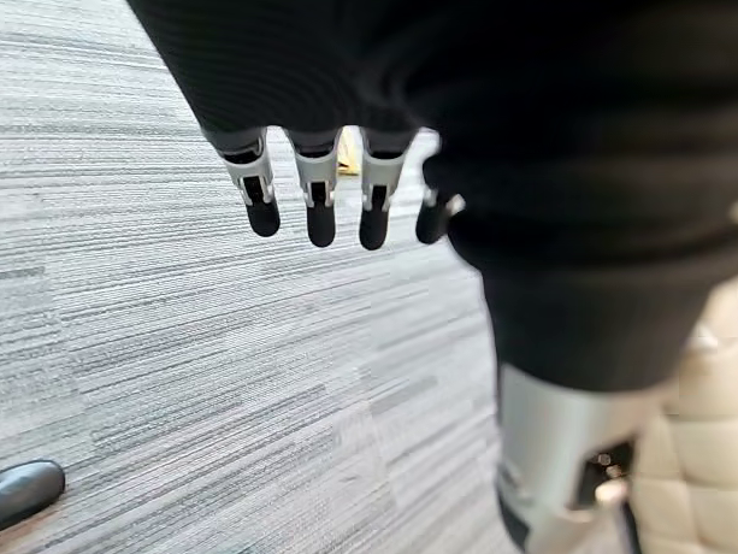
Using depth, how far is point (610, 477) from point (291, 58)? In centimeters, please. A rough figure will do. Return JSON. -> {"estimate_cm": 9}
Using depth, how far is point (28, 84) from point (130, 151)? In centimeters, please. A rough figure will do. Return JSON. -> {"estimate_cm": 14}
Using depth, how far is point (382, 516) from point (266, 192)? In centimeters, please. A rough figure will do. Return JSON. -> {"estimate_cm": 76}
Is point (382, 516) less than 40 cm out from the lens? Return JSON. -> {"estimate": false}
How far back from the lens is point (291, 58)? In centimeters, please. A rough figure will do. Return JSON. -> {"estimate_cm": 7}
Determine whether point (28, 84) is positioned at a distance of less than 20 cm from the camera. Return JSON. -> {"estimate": false}
